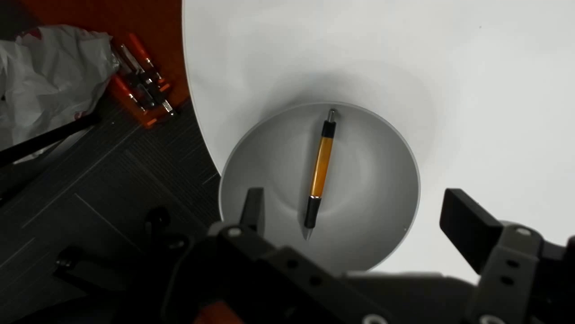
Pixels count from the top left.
Would you say the surface at (274, 20) is behind the plastic bag at (58, 81), depth-wise, from the camera's view? True or false? Answer: False
In this photo, does the surface at (430, 243) lie less than 200 millimetres from the point the shot was taken from? True or false? Answer: False
The surface at (303, 235) closer than the surface at (159, 78)? True or false? Answer: True
At what distance from the camera does the surface at (275, 27) appear? Report lengths in millimetres. Answer: 288 millimetres
What's the as-the-crow-flies distance from the surface at (33, 165) to the plastic bag at (58, 81)? Report lengths in millimetres. Answer: 450 millimetres
